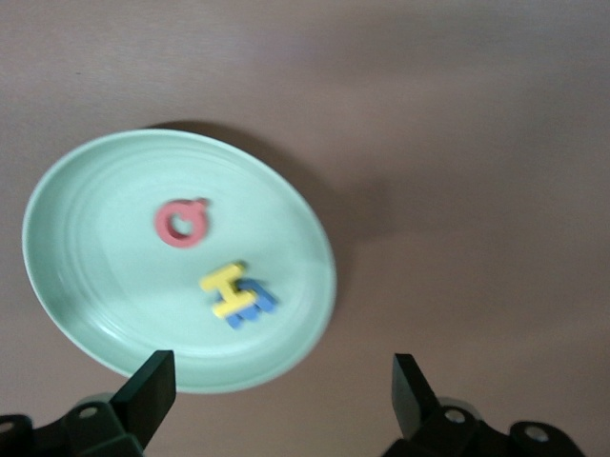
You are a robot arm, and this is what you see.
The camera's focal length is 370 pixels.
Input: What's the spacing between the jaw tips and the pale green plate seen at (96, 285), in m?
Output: I'd put it at 0.177 m.
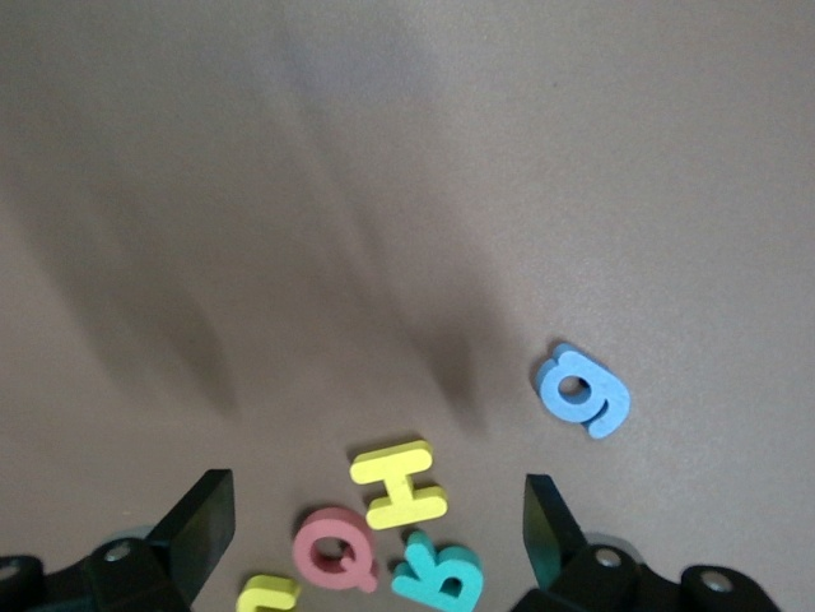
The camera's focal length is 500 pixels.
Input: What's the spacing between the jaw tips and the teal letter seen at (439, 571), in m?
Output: I'd put it at 0.054 m.
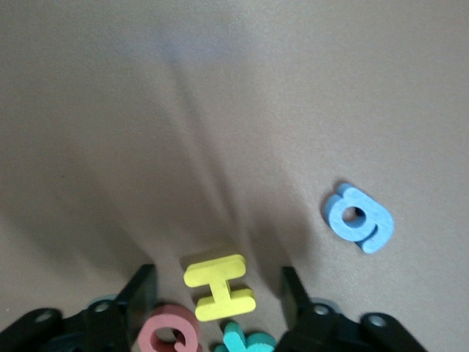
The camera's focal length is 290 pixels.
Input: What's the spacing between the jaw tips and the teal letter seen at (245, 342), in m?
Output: I'd put it at 0.032 m.
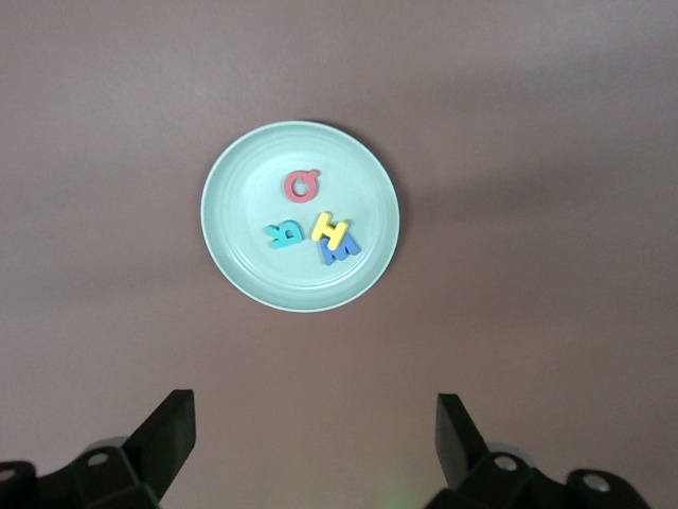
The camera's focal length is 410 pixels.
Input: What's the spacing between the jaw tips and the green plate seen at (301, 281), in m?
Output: I'd put it at 0.298 m.
